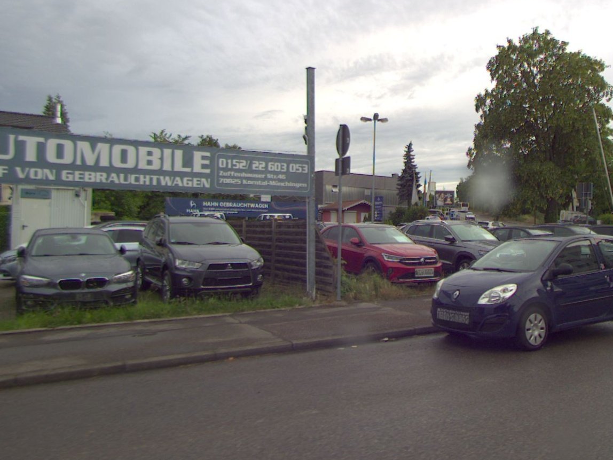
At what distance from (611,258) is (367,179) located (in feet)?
233

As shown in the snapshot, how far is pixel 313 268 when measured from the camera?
11.1m

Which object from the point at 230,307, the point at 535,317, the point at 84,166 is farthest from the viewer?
the point at 230,307

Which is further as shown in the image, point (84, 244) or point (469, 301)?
point (84, 244)

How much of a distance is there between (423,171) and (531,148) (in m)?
39.5

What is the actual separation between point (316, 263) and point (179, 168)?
3.31 metres

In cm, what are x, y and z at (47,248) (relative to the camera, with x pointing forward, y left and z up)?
(1070, 486, -33)

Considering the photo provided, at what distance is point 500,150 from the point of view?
35.7m

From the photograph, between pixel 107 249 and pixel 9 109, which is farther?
pixel 9 109

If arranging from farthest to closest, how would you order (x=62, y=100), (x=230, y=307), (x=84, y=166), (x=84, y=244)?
1. (x=62, y=100)
2. (x=84, y=244)
3. (x=230, y=307)
4. (x=84, y=166)

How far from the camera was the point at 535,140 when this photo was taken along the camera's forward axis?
38378 millimetres

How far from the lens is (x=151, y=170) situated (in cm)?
924

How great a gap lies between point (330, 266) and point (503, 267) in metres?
4.15

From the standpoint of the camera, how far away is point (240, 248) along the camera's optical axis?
10339 mm

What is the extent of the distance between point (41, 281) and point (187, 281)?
223 cm

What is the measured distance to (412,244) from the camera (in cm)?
1167

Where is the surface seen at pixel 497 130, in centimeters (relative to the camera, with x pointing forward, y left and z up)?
(3706, -1403, 706)

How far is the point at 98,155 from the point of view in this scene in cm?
885

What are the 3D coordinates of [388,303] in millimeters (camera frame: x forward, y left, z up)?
(9606, -1536, -1308)

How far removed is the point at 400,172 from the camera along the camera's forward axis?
75.7 meters

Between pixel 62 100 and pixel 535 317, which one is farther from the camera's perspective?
pixel 62 100

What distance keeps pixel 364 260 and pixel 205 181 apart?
13.4 ft

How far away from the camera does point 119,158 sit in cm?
898
